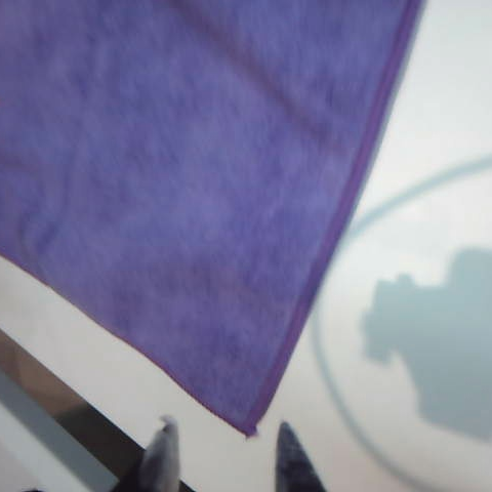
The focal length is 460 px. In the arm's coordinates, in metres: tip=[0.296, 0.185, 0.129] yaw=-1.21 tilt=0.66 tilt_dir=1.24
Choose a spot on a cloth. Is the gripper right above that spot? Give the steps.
Cloth: at (161, 156)
Spot straight below the gripper: (381, 315)
Error right in the picture ≈ -0.103 m
Error up in the picture ≈ 0.058 m
Picture right, in the arm's axes = (cos(yaw), sin(yaw)) = (cos(-1.21), sin(-1.21)) = (0.353, -0.936)
Picture up, in the arm's axes = (-sin(yaw), cos(yaw)) = (0.936, 0.353)
Move = error right × picture right + error up × picture up = -0.103 × (0.353, -0.936) + 0.058 × (0.936, 0.353) = (0.018, 0.117) m
Goal = tip + move = (0.296, 0.185) + (0.018, 0.117) = (0.314, 0.302) m
Distance to move = √(0.018² + 0.117²) = 0.118 m
Lined up (within 0.02 m)? 0.118 ≥ 0.02, so no
